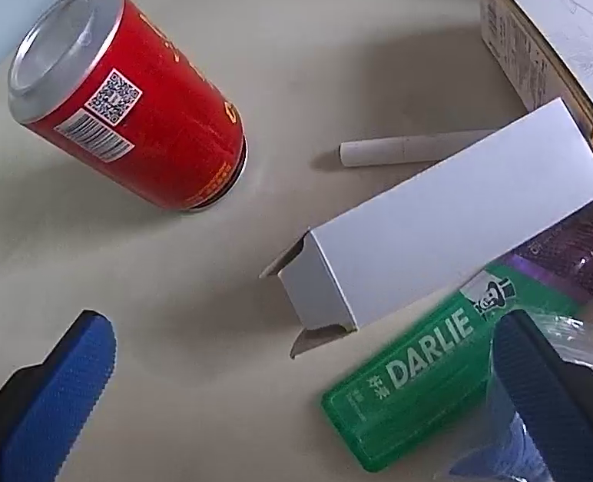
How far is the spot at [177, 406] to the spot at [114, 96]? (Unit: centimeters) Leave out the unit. 14.3
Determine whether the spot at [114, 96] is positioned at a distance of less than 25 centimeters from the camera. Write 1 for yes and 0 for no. 1
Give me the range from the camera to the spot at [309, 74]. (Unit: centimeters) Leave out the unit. 24.7
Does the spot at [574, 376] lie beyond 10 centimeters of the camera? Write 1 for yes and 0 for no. 0
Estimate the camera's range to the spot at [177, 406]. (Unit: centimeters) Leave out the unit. 21.3
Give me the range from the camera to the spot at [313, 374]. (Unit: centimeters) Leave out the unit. 19.9
